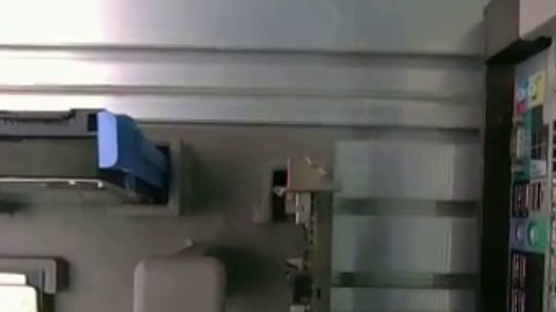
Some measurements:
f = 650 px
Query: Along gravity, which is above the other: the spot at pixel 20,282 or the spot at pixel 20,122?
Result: The spot at pixel 20,122
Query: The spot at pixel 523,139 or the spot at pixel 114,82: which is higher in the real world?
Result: The spot at pixel 523,139
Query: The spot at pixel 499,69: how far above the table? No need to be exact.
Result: 0.02 meters
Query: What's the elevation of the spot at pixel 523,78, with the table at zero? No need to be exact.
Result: 0.03 meters
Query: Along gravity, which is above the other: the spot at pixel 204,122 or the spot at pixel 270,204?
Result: The spot at pixel 270,204
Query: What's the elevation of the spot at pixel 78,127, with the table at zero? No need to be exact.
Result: 0.16 meters
